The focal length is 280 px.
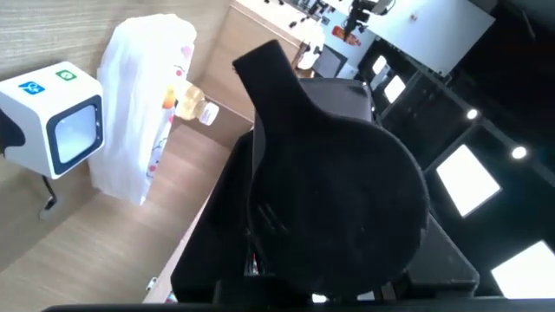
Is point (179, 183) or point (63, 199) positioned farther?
point (179, 183)

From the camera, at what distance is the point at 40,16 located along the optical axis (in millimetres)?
295

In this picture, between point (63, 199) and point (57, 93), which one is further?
point (63, 199)

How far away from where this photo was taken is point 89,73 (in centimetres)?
41.4

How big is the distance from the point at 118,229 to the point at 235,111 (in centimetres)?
52.8

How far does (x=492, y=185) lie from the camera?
235.9 cm

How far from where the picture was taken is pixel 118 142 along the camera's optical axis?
479 mm

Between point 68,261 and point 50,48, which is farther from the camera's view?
point 68,261

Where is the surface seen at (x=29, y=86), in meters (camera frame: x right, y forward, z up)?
(-0.264, 0.299, 0.073)

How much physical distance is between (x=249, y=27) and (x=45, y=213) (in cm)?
70.4

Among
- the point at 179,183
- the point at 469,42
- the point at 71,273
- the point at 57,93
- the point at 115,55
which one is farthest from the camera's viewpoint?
the point at 469,42

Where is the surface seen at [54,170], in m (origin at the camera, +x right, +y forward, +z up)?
(-0.269, 0.338, -0.019)

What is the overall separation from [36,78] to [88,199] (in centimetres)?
40.5

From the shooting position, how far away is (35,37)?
0.992 ft

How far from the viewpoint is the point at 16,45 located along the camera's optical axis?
0.939ft

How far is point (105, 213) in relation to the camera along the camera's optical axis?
0.63m

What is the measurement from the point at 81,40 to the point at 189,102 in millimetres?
166

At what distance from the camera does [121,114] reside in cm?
45.0

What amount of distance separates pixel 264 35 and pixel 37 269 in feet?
2.59

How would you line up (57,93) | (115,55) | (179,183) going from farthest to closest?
(179,183) → (115,55) → (57,93)

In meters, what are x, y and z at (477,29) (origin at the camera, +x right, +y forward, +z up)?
(2.410, 3.343, 1.492)

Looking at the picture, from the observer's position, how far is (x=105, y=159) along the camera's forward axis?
1.631 feet

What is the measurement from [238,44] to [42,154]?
689 millimetres
